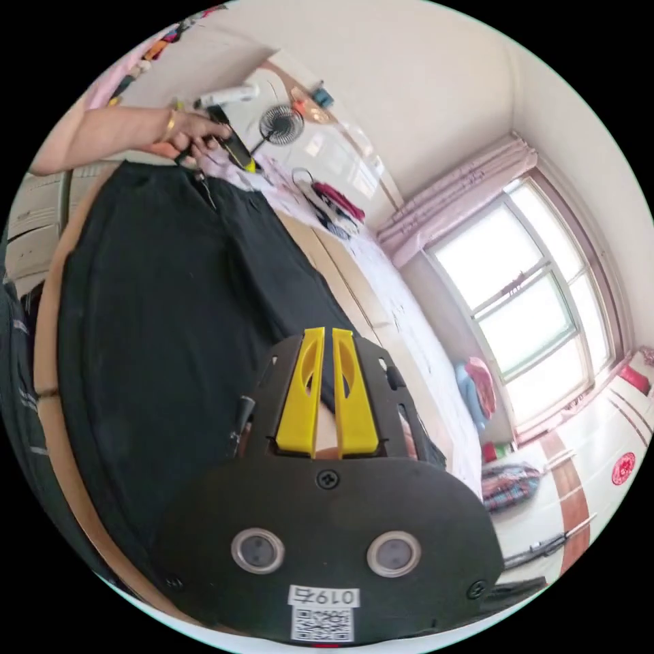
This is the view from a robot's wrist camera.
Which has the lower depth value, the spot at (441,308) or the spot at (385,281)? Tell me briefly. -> The spot at (385,281) is closer.
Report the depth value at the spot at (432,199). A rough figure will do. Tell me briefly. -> That's 2.4 meters.
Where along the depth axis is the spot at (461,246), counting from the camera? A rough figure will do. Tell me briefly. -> The camera is 2.7 meters from the spot at (461,246).
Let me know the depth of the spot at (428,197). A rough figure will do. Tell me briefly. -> 2.4 meters.
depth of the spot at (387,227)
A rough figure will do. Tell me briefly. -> Estimated at 2.8 meters.
